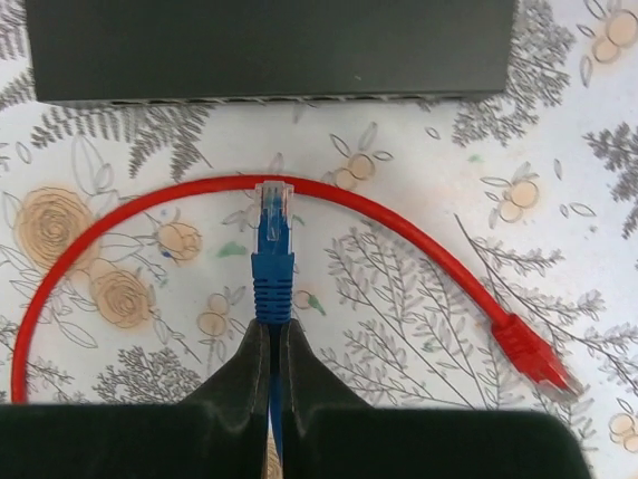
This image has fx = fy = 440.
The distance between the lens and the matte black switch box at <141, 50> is 14 cm.
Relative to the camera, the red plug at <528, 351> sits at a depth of 17 cm.
